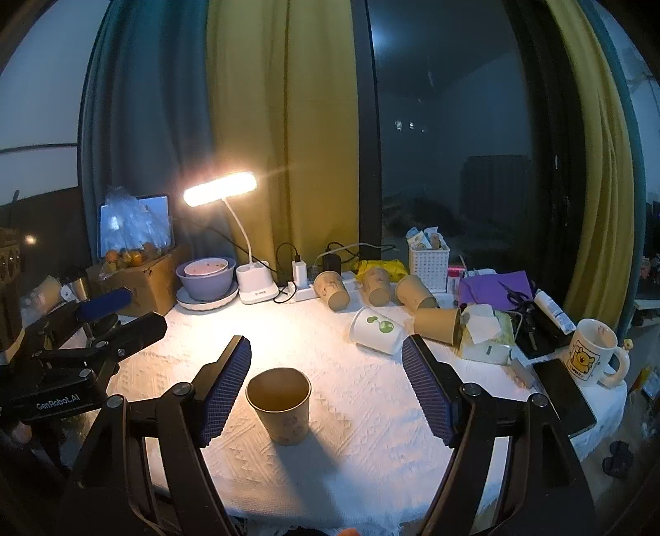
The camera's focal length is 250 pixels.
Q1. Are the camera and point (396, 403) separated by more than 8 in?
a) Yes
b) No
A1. a

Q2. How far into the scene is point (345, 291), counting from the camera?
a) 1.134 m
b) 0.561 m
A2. b

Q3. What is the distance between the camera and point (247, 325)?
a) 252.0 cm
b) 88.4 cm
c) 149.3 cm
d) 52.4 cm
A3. d

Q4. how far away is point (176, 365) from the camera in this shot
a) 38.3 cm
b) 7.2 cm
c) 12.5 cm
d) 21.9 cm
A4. a

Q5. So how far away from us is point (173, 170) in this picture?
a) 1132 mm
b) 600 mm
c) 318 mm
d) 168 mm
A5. b

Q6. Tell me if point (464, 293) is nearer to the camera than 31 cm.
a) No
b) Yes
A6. a

